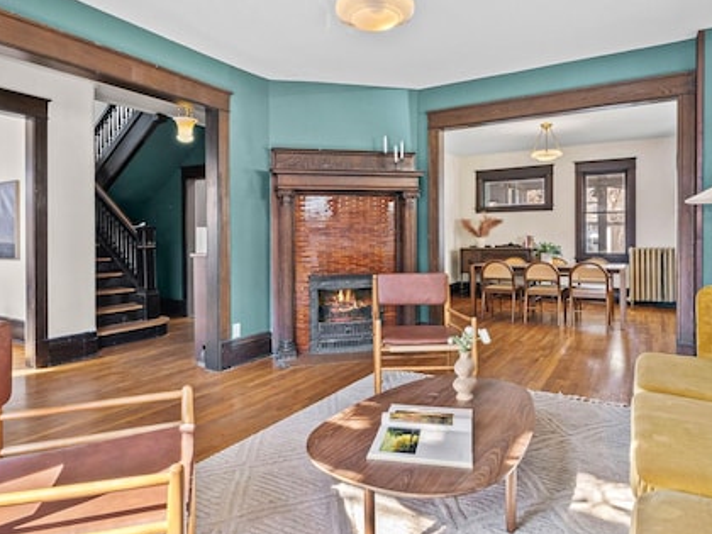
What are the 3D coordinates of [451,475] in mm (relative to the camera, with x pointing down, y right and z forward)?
(645, 301, 1515)

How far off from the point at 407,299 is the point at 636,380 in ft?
5.85

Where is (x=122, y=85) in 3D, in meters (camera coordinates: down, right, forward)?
(-1.28, -1.63, 3.35)

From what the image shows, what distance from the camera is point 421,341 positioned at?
10.6 ft

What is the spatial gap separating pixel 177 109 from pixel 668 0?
14.2 feet

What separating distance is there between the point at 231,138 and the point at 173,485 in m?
3.50

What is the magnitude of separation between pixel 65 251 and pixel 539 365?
4.38 m

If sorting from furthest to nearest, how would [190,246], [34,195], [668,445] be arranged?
1. [190,246]
2. [34,195]
3. [668,445]

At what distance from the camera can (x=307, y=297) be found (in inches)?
176

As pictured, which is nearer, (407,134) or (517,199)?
(407,134)

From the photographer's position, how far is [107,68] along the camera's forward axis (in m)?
3.17

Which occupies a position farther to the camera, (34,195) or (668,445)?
(34,195)

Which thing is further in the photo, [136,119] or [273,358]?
[136,119]

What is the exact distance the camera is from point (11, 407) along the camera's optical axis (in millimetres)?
3215

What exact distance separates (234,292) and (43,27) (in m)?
2.31

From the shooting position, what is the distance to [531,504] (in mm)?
1939

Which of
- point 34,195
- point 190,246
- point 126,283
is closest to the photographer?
point 34,195

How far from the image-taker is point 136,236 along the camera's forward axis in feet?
19.1

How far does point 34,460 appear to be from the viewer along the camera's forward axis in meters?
1.50

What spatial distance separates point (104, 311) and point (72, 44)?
2996mm

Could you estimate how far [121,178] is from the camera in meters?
6.74

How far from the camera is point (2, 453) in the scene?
5.23 ft

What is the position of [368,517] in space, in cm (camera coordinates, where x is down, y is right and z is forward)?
(79, 4, 156)
